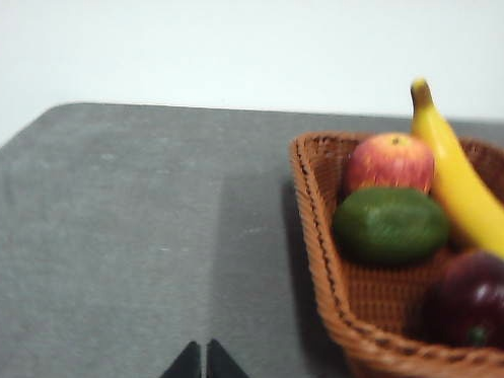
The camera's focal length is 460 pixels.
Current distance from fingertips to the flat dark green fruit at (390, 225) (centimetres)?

23.5 cm

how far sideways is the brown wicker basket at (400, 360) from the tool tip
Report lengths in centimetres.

Right by 8.4 cm

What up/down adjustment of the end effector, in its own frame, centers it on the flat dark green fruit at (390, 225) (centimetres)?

Down by 2.8 cm

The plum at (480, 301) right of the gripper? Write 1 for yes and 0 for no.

1

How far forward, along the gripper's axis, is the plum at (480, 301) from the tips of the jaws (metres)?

0.108 m

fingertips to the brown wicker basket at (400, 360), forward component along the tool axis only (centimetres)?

6.5 cm

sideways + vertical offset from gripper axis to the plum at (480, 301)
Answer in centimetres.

Right by 14.1 cm / down by 4.0 cm

